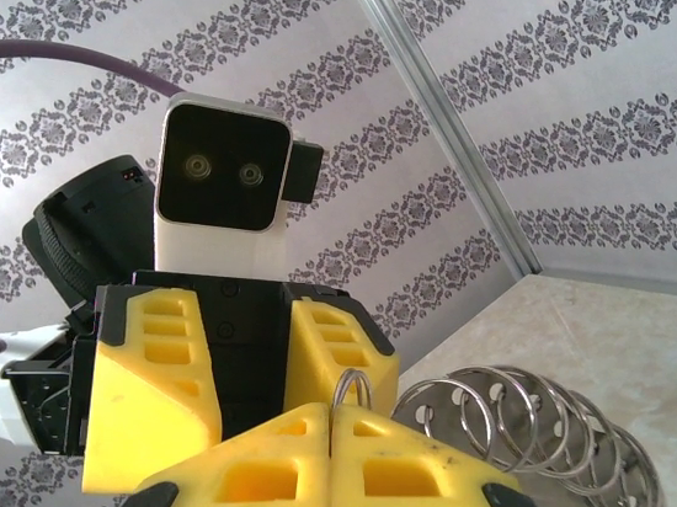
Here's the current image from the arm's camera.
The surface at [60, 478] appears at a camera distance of 713 mm.
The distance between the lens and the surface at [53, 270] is 240 mm.
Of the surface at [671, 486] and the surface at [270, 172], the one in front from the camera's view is the surface at [270, 172].
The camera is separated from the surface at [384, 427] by 80 mm.
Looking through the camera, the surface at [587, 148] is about 637 mm away.
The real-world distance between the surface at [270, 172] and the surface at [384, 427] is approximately 112 mm.
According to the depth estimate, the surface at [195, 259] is 175 mm from the camera.
